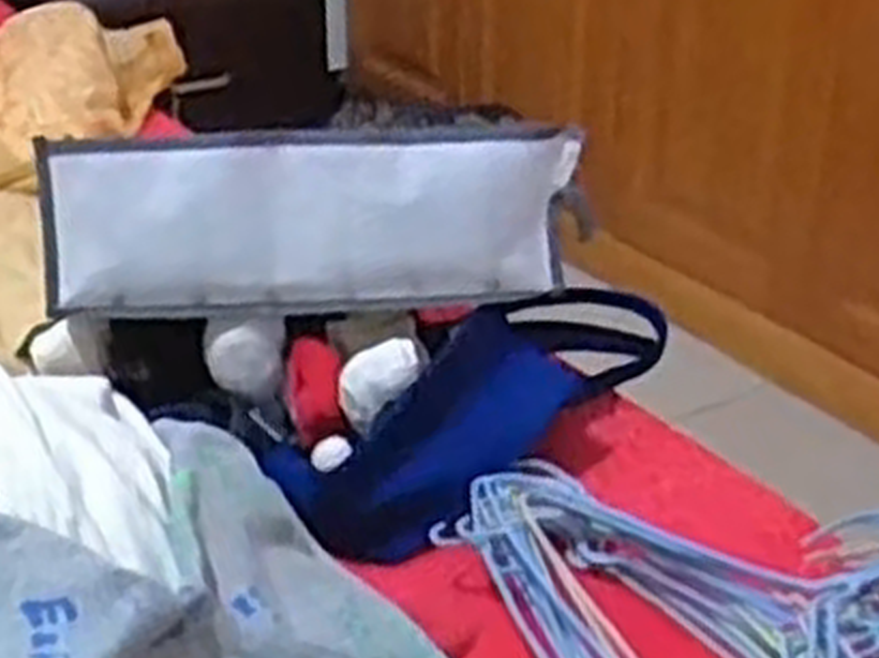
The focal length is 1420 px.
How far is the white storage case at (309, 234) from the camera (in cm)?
96.6
